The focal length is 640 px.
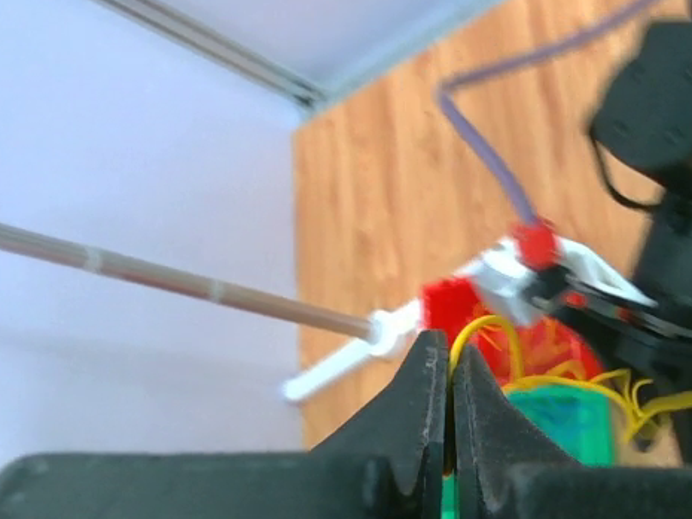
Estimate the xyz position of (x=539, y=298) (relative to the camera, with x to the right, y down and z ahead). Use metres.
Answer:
(0.093, 0.018, 0.297)

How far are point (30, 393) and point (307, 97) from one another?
2.017 ft

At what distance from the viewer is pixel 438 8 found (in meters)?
0.92

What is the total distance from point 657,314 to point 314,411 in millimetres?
649

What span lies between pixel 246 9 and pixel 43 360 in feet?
1.73

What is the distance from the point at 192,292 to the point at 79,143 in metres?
0.30

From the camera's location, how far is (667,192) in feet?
1.03

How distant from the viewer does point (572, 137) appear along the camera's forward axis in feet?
2.23

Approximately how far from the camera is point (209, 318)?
85.9cm

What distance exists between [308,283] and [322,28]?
0.37 m

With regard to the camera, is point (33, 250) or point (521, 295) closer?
point (521, 295)

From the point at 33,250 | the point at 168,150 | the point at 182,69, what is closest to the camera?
the point at 33,250

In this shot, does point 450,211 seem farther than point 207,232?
No

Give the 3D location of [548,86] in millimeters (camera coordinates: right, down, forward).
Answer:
(234, -200, 719)

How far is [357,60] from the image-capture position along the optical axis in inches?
40.55

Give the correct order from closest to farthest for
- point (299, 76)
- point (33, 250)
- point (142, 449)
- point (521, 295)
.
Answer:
point (521, 295), point (33, 250), point (142, 449), point (299, 76)

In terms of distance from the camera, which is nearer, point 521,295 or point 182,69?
point 521,295

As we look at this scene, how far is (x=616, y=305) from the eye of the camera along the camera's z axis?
0.30 m

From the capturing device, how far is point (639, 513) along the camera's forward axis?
0.100 feet

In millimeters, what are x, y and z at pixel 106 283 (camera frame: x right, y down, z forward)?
(-267, 28, 783)

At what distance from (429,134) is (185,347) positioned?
40.7 cm

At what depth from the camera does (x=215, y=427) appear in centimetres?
81.6

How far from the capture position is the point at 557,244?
29.5 centimetres
